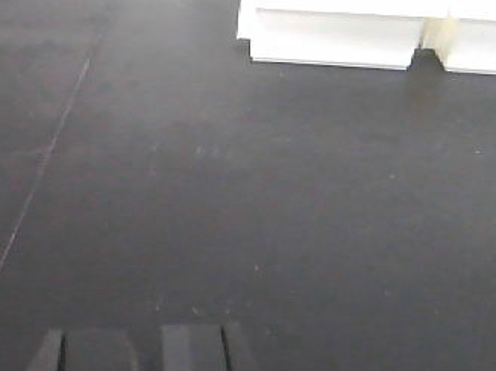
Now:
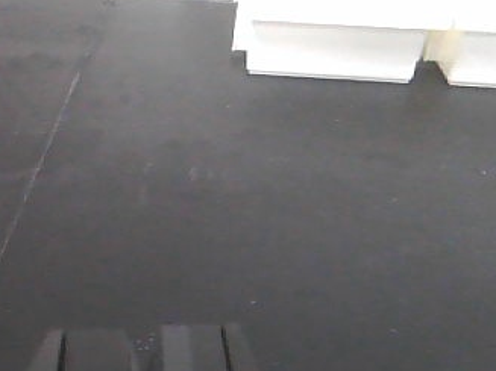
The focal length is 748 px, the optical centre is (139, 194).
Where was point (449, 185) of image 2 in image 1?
[444, 163]
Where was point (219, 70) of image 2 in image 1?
[223, 57]
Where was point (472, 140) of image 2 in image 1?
[467, 122]
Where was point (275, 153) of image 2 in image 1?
[277, 134]
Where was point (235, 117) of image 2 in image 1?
[240, 100]
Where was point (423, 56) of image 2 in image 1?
[421, 44]
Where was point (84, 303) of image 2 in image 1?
[96, 268]
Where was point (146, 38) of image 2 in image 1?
[153, 27]
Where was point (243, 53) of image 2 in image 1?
[247, 41]
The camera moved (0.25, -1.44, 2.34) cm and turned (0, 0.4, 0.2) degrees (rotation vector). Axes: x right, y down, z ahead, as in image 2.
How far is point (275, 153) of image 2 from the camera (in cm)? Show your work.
In image 1: (277, 134)
Lens distortion: small
Without the rotation = (277, 134) rotated by (0, -0.4, -0.2) degrees = (271, 134)
Shift in y = 134 - 153 = -19 px
Pixels from centre = 134 - 194 = -60 px
Depth = (focal length * move down - pixels from centre * move ahead) / shift = (748 * (-1.44) - (-60) * 2.34) / (-19) = (-1077.12 - (-140.4)) / (-19) = -936.72 / (-19) = 49.3 cm
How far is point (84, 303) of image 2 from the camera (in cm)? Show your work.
In image 1: (96, 268)
Lens distortion: small
Without the rotation = (96, 268) rotated by (0, -0.4, -0.2) degrees = (91, 268)
Shift in y = 268 - 303 = -35 px
Pixels from centre = 268 - 194 = 74 px
Depth = (focal length * move down - pixels from centre * move ahead) / shift = (748 * (-1.44) - 74 * 2.34) / (-35) = (-1077.12 - 173.16) / (-35) = -1250.28 / (-35) = 35.7 cm
